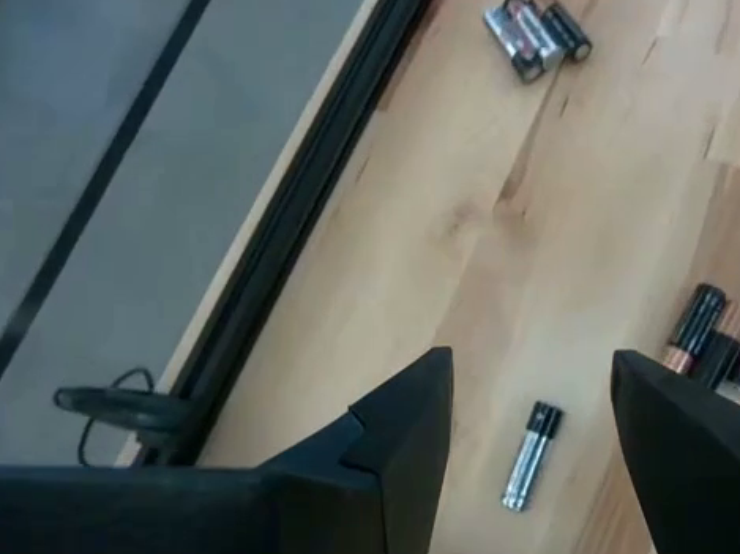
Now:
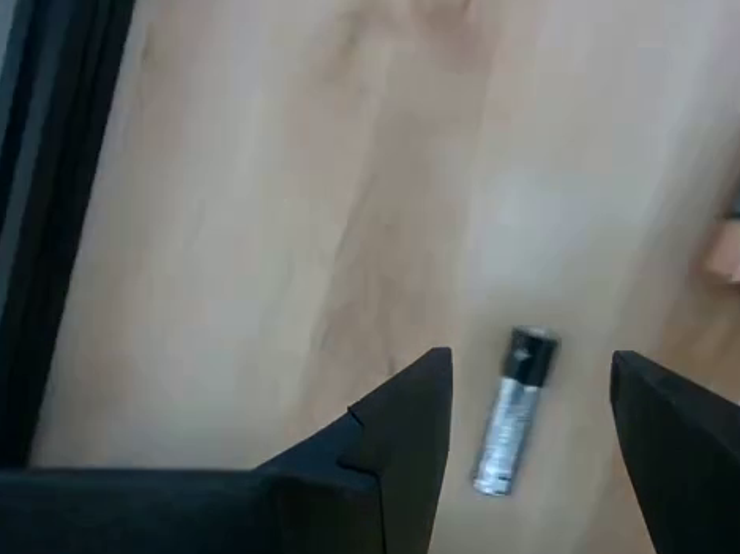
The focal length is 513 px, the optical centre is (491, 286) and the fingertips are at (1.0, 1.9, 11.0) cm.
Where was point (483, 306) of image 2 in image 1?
[518, 388]
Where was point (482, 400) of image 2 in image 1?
[512, 444]
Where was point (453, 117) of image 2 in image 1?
[511, 275]
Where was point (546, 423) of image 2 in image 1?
[553, 463]
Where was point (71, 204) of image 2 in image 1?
[270, 303]
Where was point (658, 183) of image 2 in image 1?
[629, 323]
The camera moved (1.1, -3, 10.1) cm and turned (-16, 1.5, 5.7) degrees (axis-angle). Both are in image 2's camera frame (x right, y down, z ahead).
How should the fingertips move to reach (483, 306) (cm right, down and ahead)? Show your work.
Match in image 1: (518, 388)
Lens distortion: small
Without the rotation = (518, 388) rotated by (16, -1.5, -5.7) degrees = (507, 241)
Shift in y = 241 − 306 = -65 px
Pixels from centre = 241 − 286 = -45 px
Depth = (focal length × move down − pixels from centre × move ahead) ÷ shift = (513 × (-3) − (-45) × 10.1) ÷ (-65) = (-1539 − (-454.5)) ÷ (-65) = -1084.5 ÷ (-65) = 16.7 cm
Right of the camera = (x − centre x) × depth ÷ focal length = (483 − 491) × 16.7 ÷ 513 = -0.3 cm
Down from the camera = (y − centre y) × depth ÷ focal length = (306 − 286) × 16.7 ÷ 513 = 0.7 cm
From the fingertips = (right, down, depth) − fingertips = (-0.3, 0.7, 16.7) − (1.0, 1.9, 11.0) = (-1.3, -1.2, 5.7) cm
Between the fingers? no
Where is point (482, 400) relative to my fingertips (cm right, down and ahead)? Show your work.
Match in image 1: (512, 444)
Lens distortion: small
Without the rotation = (512, 444) rotated by (16, -1.5, -5.7) degrees = (506, 294)
Shift in y = 294 − 400 = -106 px
Pixels from centre = 294 − 286 = 8 px
Depth = (focal length × move down − pixels from centre × move ahead) ÷ shift = (513 × (-3) − 8 × 10.1) ÷ (-106) = (-1539 − 80.8) ÷ (-106) = -1619.8 ÷ (-106) = 15.3 cm
Right of the camera = (x − centre x) × depth ÷ focal length = (482 − 491) × 15.3 ÷ 513 = -0.3 cm
Down from the camera = (y − centre y) × depth ÷ focal length = (400 − 286) × 15.3 ÷ 513 = 3.4 cm
From the fingertips = (right, down, depth) − fingertips = (-0.3, 3.4, 15.3) − (1.0, 1.9, 11.0) = (-1.3, 1.5, 4.3) cm
Between the fingers? no
